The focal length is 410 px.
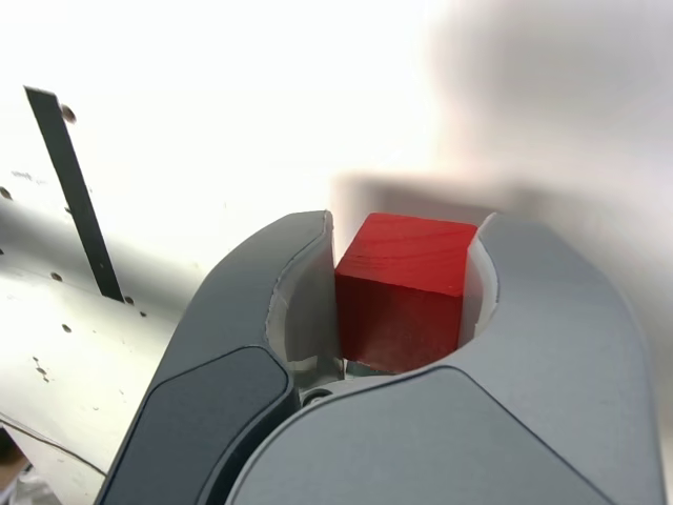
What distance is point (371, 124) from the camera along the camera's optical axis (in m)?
0.166

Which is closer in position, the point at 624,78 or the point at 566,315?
the point at 566,315

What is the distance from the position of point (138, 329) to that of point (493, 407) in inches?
12.26

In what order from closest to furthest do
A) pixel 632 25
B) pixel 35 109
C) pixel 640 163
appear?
1. pixel 632 25
2. pixel 640 163
3. pixel 35 109

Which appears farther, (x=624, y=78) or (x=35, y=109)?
(x=35, y=109)

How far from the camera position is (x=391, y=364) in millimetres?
134

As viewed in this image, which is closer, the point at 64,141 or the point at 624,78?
the point at 624,78

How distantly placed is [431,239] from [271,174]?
93mm

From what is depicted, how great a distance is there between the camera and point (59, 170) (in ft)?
0.783

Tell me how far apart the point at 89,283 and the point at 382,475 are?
30.7cm

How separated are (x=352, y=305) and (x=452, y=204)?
7.6cm

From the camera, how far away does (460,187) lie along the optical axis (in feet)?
0.557

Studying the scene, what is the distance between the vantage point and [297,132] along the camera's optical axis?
0.178 meters

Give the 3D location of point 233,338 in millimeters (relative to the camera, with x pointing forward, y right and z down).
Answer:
(78, -19, 16)

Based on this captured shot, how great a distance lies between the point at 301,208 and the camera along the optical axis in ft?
0.658

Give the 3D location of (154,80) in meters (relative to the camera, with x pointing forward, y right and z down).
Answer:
(0.185, -0.081, -0.078)

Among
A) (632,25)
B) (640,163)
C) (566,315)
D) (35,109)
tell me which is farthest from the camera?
(35,109)

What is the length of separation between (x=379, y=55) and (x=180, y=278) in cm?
18.2

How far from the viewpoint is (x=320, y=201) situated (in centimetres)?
19.5

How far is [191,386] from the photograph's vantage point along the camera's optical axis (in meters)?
0.070

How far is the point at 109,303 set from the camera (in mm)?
305

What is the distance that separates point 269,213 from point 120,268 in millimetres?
134

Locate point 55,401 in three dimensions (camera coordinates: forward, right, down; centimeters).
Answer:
(46.1, -31.5, 16.8)
